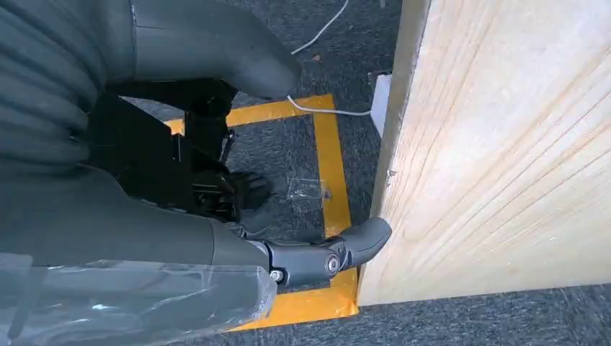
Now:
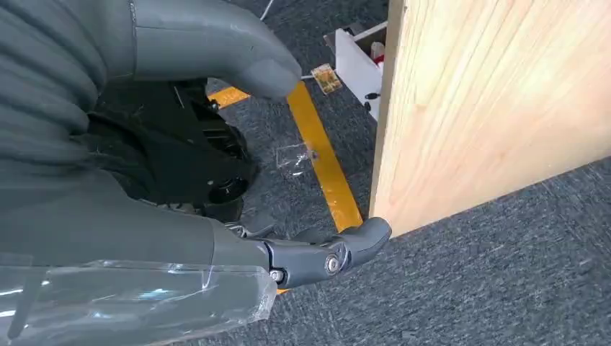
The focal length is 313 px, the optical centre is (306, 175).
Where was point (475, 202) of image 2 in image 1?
[480, 292]
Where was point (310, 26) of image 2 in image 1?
[358, 60]
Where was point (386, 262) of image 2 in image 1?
[370, 328]
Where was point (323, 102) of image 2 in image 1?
[350, 142]
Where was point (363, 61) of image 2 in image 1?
hidden
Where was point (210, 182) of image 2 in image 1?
hidden
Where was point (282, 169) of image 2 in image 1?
[291, 200]
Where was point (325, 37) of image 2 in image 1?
[369, 75]
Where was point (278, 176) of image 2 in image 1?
[286, 207]
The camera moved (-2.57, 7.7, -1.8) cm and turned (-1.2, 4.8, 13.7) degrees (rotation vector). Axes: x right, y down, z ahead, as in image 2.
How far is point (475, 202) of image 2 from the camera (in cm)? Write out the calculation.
Same point in image 1: (480, 292)
Lens distortion: small
Without the rotation = (480, 292) rotated by (1.2, -4.8, -13.7) degrees = (467, 241)
Shift in y = 241 - 202 = 39 px
Pixels from centre = 241 - 175 = 66 px
Depth = (focal length * move down - pixels from centre * move ahead) / shift = (313 * 7.7 - 66 * (-1.8)) / 39 = (2410.1 - (-118.8)) / 39 = 2528.9 / 39 = 64.8 cm
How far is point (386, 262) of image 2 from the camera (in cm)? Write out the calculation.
Same point in image 1: (370, 328)
Lens distortion: small
Without the rotation = (370, 328) rotated by (1.2, -4.8, -13.7) degrees = (375, 302)
Shift in y = 302 - 262 = 40 px
Pixels from centre = 302 - 175 = 127 px
Depth = (focal length * move down - pixels from centre * move ahead) / shift = (313 * 7.7 - 127 * (-1.8)) / 40 = (2410.1 - (-228.6)) / 40 = 2638.7 / 40 = 66.0 cm
